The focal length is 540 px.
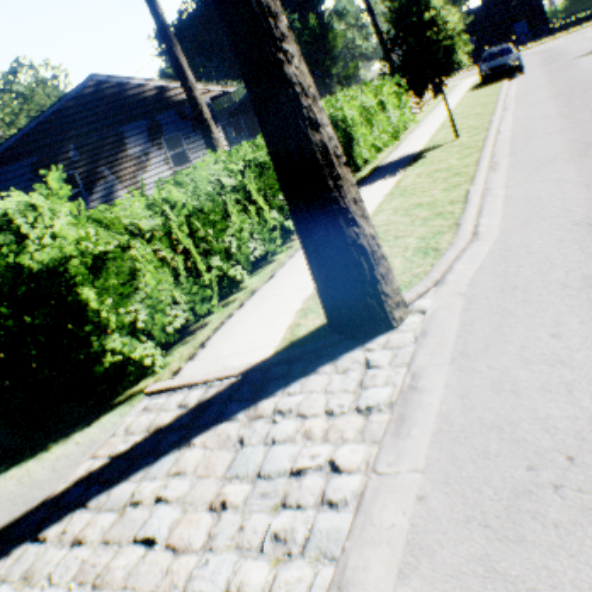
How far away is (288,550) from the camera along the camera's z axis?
3732 mm

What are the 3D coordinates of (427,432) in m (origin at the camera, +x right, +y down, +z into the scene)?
(0.94, 0.96, 4.28)

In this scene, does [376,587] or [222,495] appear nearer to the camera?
[376,587]

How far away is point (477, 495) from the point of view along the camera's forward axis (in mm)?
3602

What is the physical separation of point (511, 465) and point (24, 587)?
359 cm

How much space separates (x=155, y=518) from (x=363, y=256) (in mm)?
3090

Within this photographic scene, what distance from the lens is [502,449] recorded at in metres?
3.87

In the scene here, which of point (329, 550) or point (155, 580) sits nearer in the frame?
point (329, 550)

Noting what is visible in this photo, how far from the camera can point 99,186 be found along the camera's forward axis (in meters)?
20.6

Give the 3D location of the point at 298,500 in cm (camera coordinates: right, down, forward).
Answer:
(0, 140, 411)

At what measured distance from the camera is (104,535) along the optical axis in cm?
452

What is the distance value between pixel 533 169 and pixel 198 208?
238 inches

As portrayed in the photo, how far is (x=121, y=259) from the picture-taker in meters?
6.98

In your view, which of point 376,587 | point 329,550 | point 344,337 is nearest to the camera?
point 376,587

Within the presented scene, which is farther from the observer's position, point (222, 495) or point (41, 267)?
point (41, 267)

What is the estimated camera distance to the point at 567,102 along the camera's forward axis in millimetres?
14737

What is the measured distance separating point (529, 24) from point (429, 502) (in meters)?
65.2

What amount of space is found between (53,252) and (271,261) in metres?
4.93

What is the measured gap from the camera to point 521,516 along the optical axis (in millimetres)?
3367

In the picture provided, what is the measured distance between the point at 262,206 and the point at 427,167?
189 inches

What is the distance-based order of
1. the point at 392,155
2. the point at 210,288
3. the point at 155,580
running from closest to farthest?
the point at 155,580
the point at 210,288
the point at 392,155

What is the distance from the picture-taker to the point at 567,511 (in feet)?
10.8

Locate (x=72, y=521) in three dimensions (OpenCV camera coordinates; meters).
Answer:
(-1.94, 1.89, 4.90)
